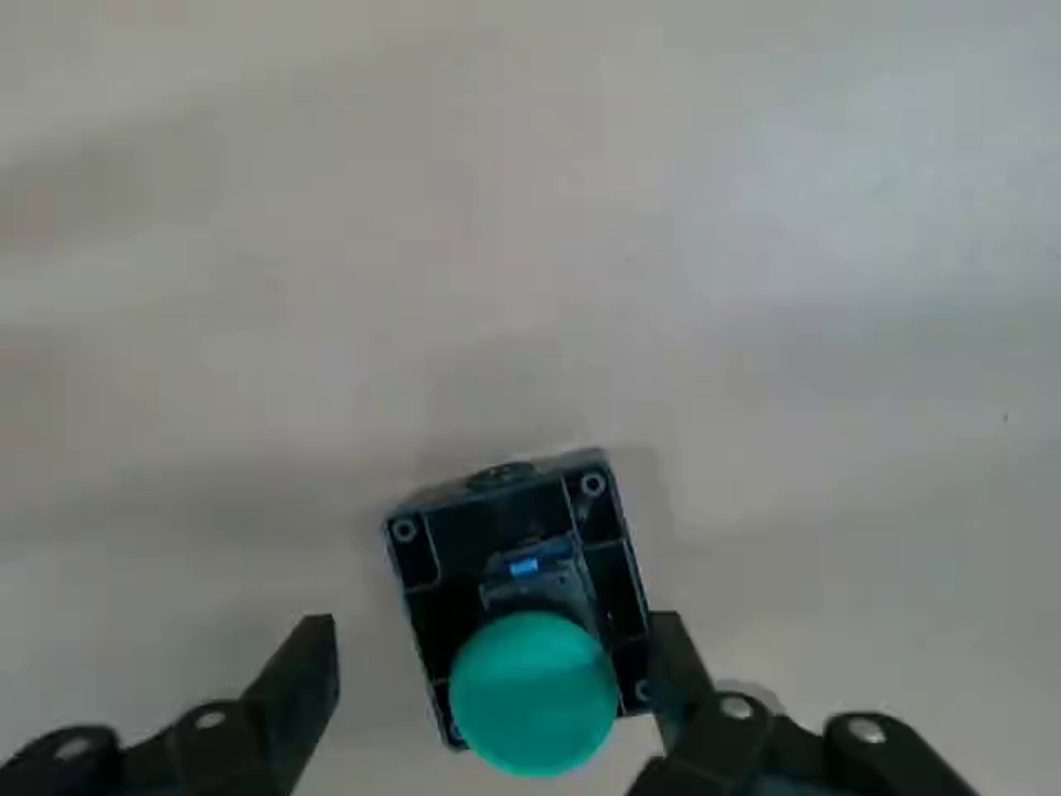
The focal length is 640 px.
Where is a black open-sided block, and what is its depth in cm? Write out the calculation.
Pixel: (466, 538)
Edge pixels: (412, 630), (637, 572)
Size in the image = sqrt((637 - 412)^2 + (630 - 572)^2) = 232 px
True size: about 7.3 cm
Distance from the camera = focal length * true size / size in the image = 640 * 7.3 / 232 = 20.1 cm
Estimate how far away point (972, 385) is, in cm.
20.7
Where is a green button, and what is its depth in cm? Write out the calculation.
Pixel: (532, 684)
Edge pixels: (450, 694), (617, 694)
Size in the image = 617 - 450 = 167 px
True size: about 4.2 cm
Distance from the camera = focal length * true size / size in the image = 640 * 4.2 / 167 = 16.1 cm
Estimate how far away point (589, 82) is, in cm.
21.3
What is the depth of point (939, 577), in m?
0.21
